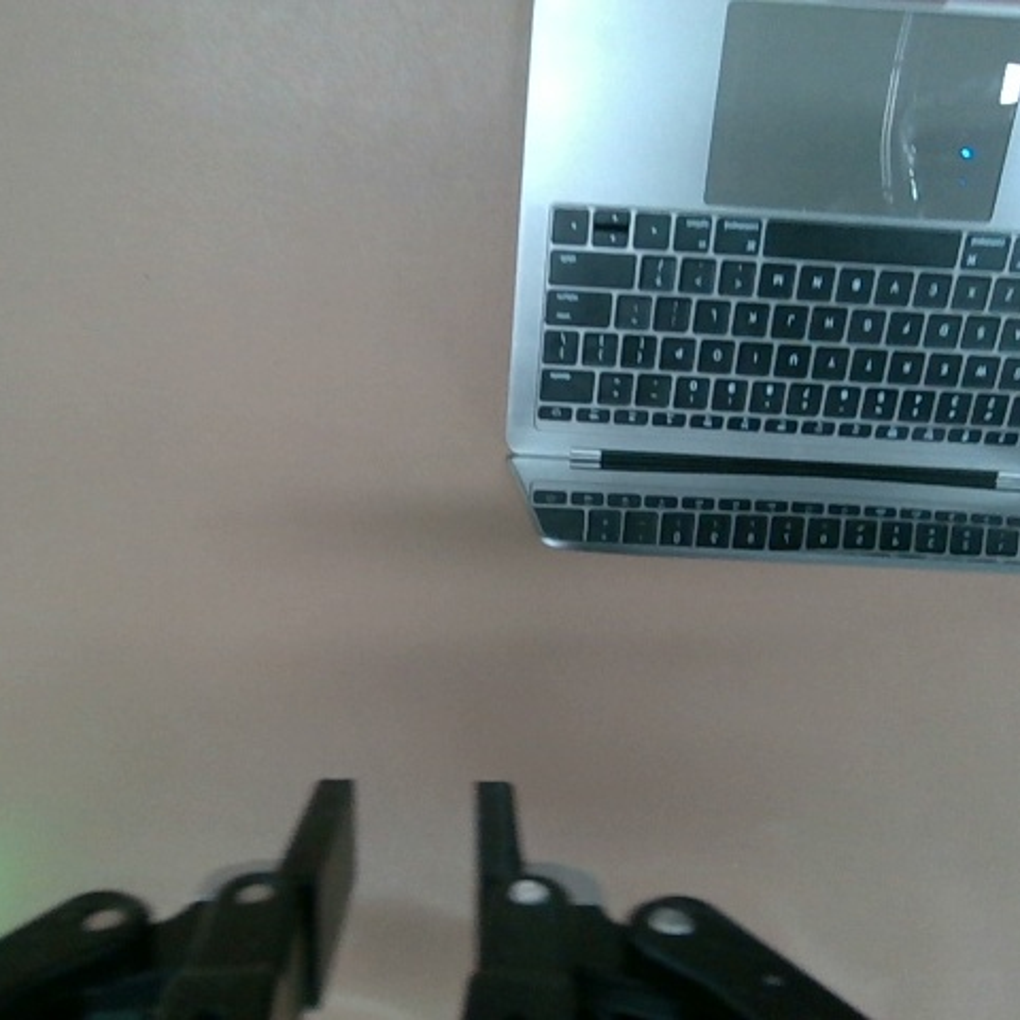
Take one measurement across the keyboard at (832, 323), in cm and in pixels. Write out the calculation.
Actual size ≈ 10.0 cm
Edge pixels: (827, 437), (837, 226)
Size in pixels = √((837 − 827)² + (437 − 226)²) = 211 px
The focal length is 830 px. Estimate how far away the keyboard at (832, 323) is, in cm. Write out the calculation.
Distance = focal length × actual size ÷ size in pixels = 830 × 10.0 ÷ 211 = 39.3 cm
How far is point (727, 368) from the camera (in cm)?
39.9
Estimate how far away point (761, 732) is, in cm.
46.5
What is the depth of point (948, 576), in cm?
43.8
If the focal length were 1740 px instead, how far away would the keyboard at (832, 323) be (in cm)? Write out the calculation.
Distance = focal length × actual size ÷ size in pixels = 1740 × 10.0 ÷ 211 = 82.5 cm
